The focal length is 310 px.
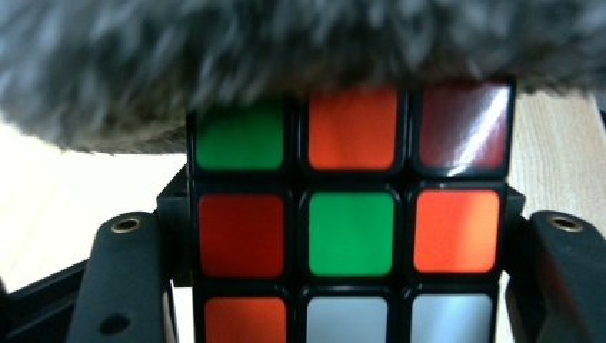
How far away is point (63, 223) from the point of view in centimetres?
19.7

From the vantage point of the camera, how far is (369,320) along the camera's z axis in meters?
0.069

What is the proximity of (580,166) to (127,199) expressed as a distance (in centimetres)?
26.0

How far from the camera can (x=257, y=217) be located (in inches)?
2.63

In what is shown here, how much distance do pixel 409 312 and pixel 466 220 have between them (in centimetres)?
2.4

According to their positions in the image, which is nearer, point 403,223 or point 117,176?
point 403,223

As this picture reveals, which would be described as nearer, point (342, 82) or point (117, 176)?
point (342, 82)

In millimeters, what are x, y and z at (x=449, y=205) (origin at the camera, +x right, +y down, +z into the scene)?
(31, 7, 65)

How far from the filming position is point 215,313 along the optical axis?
0.229ft

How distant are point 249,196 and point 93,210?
0.595ft

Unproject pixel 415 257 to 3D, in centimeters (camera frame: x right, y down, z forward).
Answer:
(2.5, 1.9, 6.7)

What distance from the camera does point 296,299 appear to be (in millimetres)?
69

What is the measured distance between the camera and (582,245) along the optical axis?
61mm

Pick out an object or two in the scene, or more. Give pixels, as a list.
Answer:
- grey fuzzy cloth (286, 65)

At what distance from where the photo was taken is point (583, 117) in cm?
17.1

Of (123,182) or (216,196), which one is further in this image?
(123,182)

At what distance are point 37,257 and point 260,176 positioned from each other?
0.204 meters

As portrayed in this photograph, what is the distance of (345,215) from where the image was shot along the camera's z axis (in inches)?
2.61
